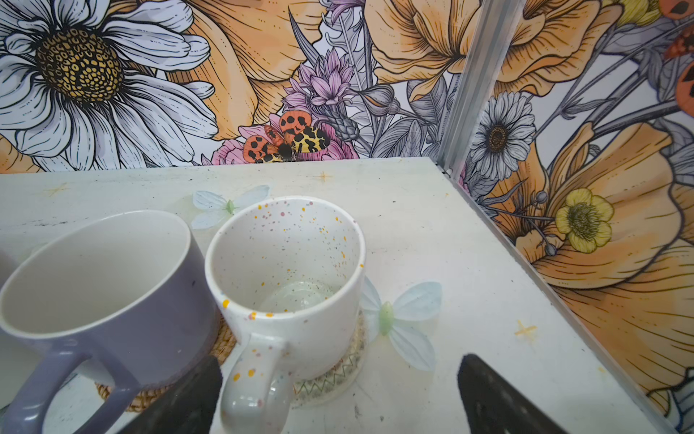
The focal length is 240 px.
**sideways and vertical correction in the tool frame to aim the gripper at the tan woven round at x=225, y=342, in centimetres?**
left 9.5, then down 7.9

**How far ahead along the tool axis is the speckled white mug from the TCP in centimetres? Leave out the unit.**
10.4

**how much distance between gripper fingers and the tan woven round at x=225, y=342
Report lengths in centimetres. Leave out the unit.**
14.4

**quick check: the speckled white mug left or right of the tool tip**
left

